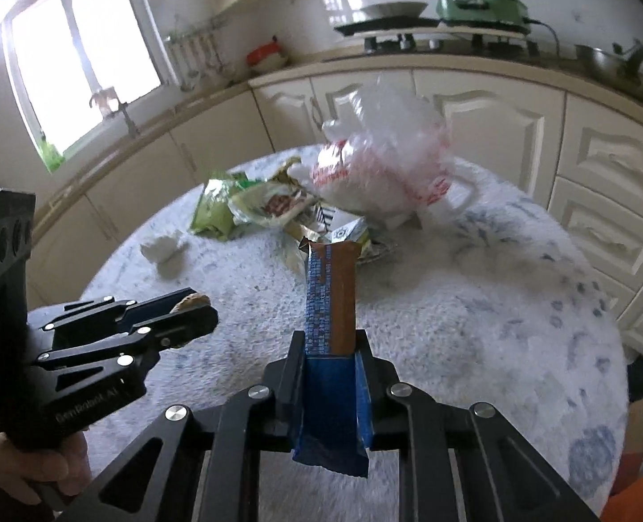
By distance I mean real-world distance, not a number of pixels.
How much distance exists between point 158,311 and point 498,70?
0.72 meters

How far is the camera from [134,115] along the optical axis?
1.13 metres

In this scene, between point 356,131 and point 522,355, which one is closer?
point 522,355

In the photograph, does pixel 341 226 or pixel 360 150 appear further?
pixel 341 226

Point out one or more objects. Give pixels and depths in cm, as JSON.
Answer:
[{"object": "long blue-and-brown snack wrapper", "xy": [330, 292], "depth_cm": 10.4}]

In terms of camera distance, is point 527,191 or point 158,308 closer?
point 158,308

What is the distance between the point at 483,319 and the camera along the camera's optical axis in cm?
13.4

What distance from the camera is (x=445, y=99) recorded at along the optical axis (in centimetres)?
56.3

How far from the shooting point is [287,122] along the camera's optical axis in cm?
106.6

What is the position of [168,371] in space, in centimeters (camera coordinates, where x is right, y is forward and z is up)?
(-11.1, 16.4, -7.8)

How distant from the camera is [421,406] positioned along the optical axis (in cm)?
6.6

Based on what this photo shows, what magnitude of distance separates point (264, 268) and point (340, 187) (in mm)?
87

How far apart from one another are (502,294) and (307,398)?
0.13 m

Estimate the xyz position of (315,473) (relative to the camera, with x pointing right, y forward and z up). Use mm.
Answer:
(-3, 101, -100)

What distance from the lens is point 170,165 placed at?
0.95 meters

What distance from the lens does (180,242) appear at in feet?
0.94

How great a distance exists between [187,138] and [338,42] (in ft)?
3.13

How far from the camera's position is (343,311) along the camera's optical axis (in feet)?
0.33
